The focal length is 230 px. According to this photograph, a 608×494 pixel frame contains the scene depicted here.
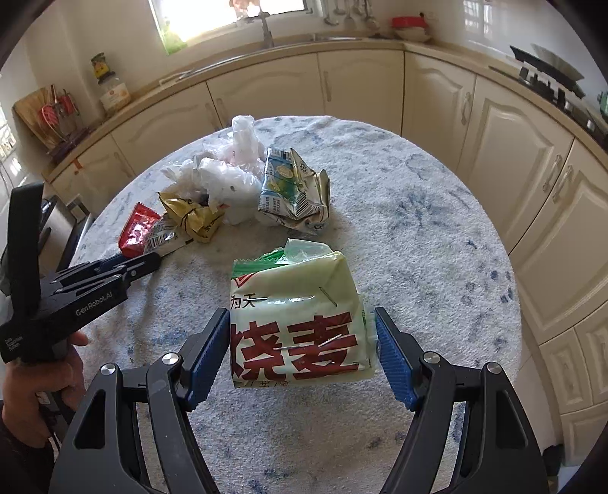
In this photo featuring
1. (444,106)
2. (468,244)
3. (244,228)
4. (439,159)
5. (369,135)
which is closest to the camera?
(468,244)

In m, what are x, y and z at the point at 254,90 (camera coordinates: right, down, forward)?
(-0.166, -0.595, 0.717)

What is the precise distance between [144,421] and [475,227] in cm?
32.4

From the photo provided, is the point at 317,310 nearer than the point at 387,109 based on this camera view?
Yes

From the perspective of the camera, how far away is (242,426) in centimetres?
11.4

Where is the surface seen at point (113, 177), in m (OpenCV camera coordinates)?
(-0.804, -0.316, 0.750)

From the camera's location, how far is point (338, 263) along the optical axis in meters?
0.110

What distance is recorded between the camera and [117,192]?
810 mm

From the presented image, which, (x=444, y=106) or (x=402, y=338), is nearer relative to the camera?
(x=402, y=338)

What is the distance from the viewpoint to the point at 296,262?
11.5cm

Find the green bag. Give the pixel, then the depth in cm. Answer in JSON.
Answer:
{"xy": [296, 315], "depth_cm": 10.2}

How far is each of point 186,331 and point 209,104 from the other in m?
0.850

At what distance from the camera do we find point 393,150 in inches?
9.89

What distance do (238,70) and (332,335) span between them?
2.947 ft

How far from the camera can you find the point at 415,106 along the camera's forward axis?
2.752ft

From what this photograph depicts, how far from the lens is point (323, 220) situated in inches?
6.75

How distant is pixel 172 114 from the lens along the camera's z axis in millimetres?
680

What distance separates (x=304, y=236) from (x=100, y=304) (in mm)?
182
